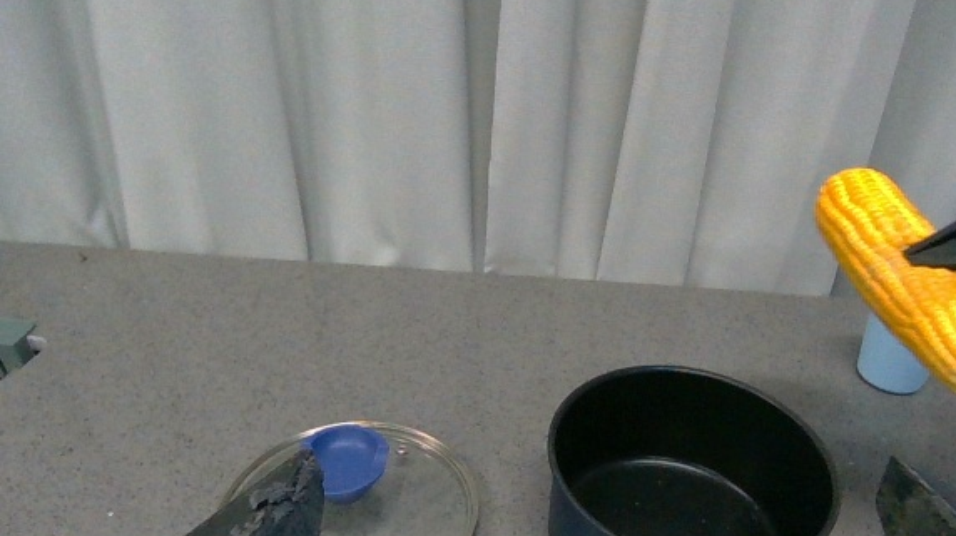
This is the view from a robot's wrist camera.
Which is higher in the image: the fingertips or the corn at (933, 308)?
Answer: The corn at (933, 308)
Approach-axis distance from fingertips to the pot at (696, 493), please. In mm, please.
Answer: Roughly 277 millimeters
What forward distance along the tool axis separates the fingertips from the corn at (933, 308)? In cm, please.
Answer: Roughly 20.6 centimeters
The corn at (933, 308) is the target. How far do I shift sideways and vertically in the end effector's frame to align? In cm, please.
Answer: 18.1 centimeters right, 7.3 centimeters down
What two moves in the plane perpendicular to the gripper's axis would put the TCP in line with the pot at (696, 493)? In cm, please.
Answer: 10.4 centimeters right, 25.2 centimeters down
